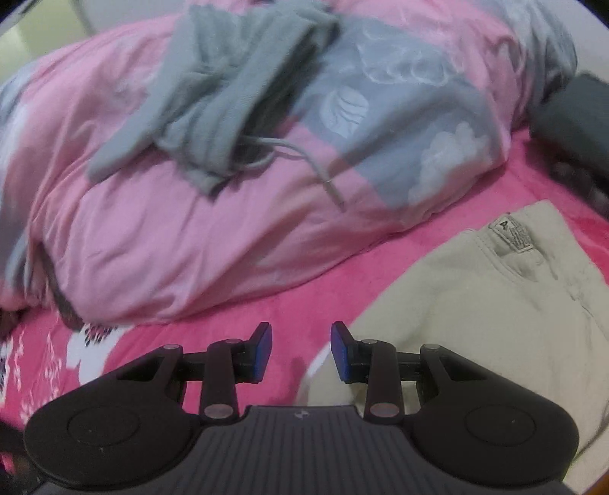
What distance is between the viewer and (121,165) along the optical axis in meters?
0.259

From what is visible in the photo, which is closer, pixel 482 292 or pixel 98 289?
pixel 482 292

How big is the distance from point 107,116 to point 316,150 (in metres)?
0.316

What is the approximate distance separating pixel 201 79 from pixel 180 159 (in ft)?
0.265

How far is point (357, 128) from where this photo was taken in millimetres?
210

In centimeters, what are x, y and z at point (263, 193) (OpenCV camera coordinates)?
(-3.2, -5.5, 22.7)

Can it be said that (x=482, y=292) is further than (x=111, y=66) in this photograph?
No

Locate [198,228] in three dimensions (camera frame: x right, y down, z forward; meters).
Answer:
(-0.094, -0.029, 0.244)

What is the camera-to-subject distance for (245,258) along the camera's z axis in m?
0.243

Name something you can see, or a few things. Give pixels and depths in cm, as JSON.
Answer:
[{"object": "grey garment", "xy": [224, 98], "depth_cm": 20.8}, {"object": "pale pink duvet", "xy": [182, 244], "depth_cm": 24.7}]

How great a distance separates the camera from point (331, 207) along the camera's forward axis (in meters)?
0.234

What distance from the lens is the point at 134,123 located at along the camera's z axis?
0.246 m

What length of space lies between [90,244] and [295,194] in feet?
0.819

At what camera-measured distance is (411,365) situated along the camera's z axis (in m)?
0.086

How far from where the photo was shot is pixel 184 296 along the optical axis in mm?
247

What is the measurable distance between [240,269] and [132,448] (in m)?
0.209

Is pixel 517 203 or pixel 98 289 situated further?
pixel 98 289

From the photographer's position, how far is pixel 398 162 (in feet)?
0.717
